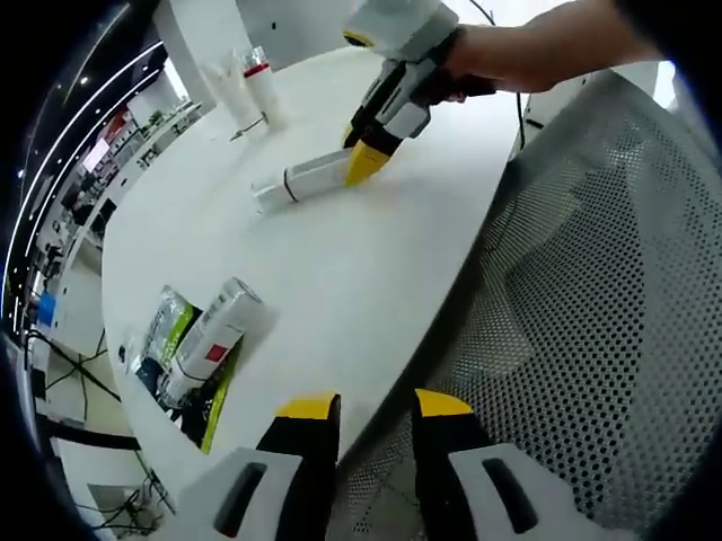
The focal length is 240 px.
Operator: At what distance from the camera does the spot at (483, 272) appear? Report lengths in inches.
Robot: Approximately 6.8in
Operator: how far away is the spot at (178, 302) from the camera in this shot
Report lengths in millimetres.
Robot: Approximately 188mm
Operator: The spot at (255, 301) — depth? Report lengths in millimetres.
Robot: Approximately 159mm
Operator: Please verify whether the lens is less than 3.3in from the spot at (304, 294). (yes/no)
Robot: No
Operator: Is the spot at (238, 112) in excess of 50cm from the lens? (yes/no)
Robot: No
